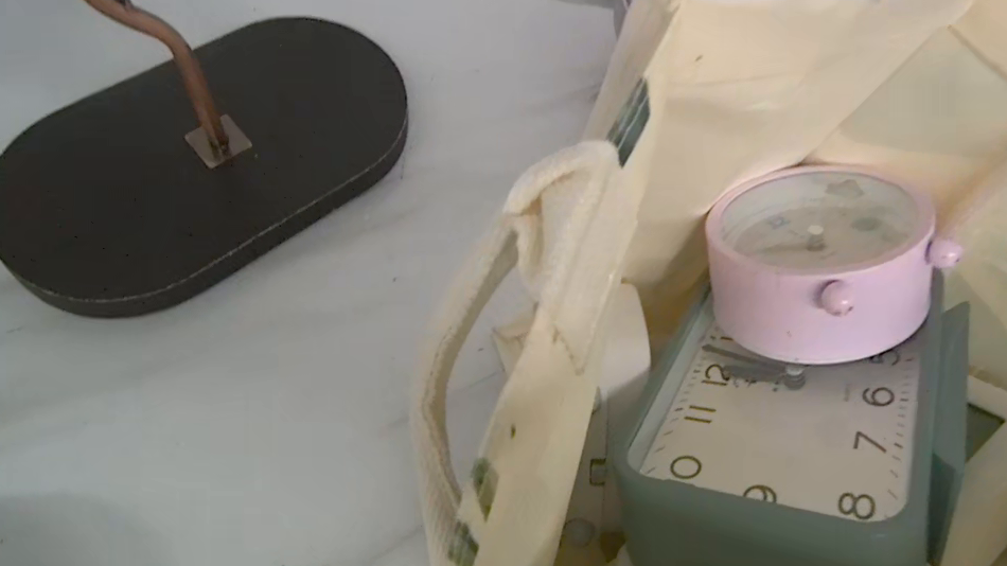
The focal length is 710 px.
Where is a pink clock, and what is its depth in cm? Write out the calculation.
Position in the image: (820, 245)
Edge pixels: (709, 264), (953, 264)
Size in the image = 953 - 709 = 244 px
Actual size ≈ 8.2 cm
Depth = focal length × actual size / size in the image = 710 × 8.2 / 244 = 23.9 cm
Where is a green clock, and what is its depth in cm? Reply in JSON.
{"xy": [785, 471], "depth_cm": 22.0}
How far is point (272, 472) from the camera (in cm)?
33.5
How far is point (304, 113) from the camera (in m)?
0.405
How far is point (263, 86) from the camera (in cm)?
40.7
